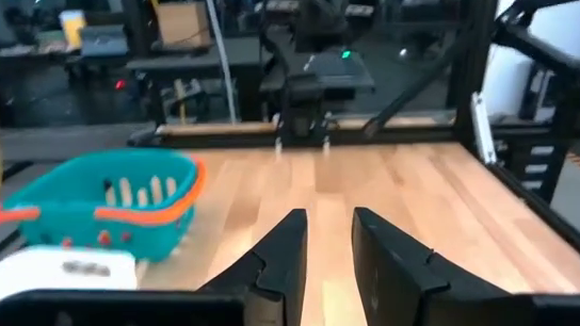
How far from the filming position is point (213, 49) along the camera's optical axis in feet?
3.862

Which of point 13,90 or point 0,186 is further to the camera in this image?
point 13,90

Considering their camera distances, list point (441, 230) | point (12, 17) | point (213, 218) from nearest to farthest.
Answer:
point (441, 230)
point (213, 218)
point (12, 17)

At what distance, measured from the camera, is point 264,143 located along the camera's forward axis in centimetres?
78.9

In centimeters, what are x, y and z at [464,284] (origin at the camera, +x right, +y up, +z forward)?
(3.2, -2.2, 6.2)

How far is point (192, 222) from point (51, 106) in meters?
3.533

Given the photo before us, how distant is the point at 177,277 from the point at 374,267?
0.399 m

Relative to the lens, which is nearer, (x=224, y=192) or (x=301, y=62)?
(x=224, y=192)

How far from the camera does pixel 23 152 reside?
111.65 inches

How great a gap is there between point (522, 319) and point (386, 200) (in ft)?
1.805

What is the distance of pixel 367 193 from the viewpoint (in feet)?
1.939

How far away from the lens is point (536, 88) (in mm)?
3080

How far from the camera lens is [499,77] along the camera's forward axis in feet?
10.425

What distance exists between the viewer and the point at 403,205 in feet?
1.810

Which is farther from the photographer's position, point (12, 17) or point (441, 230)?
point (12, 17)

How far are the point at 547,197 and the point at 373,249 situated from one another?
93.8cm

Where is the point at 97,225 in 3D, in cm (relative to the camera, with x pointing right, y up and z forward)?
(-22.3, -7.2, 40.1)

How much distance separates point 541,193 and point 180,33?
3.957 ft

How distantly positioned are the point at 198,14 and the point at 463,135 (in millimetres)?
966

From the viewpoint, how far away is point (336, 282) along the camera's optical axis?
0.407 meters

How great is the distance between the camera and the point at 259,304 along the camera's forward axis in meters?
0.036

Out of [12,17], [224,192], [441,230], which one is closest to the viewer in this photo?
[441,230]

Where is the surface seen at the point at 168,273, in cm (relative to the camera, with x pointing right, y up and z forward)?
(-15.2, -13.9, 43.4)
